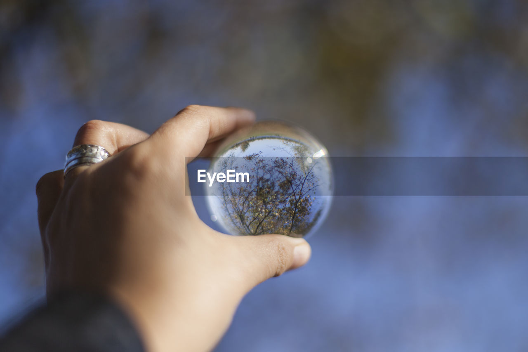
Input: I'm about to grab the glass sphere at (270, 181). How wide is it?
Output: ~60 mm
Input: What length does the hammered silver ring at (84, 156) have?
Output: ~20 mm
